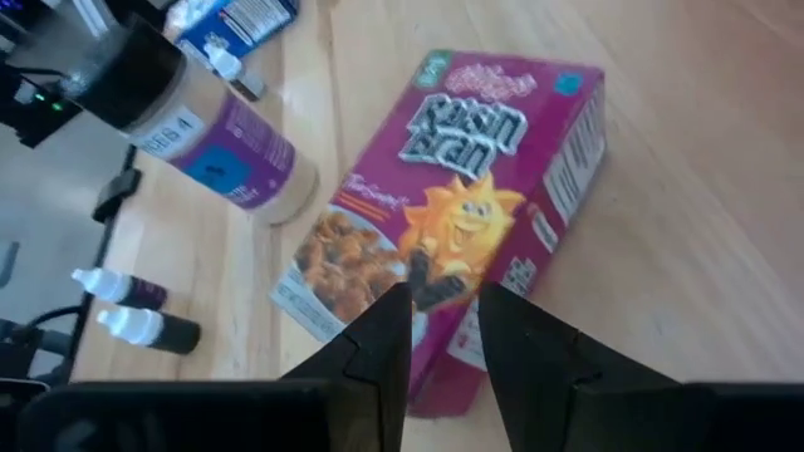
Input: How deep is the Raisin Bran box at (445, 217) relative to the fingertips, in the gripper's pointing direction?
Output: about 2.5cm
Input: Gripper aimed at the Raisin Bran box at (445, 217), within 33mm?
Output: yes
